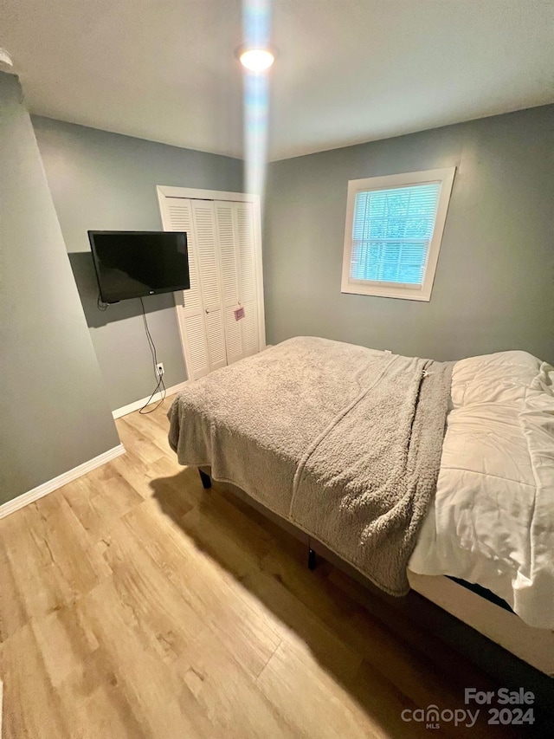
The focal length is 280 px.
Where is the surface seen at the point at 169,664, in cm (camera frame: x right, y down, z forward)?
(-44, 120, 113)

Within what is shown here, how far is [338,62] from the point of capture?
1375 mm

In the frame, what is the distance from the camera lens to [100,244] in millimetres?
2086

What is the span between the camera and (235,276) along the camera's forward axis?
3.40 m

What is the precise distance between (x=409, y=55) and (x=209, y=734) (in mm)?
2904

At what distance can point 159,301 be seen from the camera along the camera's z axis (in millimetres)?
2766

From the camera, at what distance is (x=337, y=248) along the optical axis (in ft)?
9.93

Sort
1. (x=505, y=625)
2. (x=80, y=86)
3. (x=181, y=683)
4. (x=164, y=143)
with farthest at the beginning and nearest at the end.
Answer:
1. (x=164, y=143)
2. (x=80, y=86)
3. (x=181, y=683)
4. (x=505, y=625)

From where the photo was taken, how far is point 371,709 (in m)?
1.01

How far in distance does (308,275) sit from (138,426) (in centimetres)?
246

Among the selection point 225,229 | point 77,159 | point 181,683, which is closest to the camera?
point 181,683

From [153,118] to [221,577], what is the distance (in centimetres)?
293

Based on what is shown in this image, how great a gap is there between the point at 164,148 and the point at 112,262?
3.96 feet

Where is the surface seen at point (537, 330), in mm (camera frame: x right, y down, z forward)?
(2039, -304, 2178)

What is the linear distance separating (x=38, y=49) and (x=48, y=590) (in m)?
2.50

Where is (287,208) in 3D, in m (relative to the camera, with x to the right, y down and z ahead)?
(0.13, -1.86, 3.22)

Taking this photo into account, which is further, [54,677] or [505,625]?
[54,677]

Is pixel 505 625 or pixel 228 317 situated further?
pixel 228 317

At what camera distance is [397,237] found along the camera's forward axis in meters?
2.65

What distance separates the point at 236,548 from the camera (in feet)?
5.12

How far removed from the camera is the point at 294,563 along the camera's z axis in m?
1.49

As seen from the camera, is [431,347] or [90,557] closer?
[90,557]

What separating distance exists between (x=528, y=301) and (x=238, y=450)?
97.2 inches
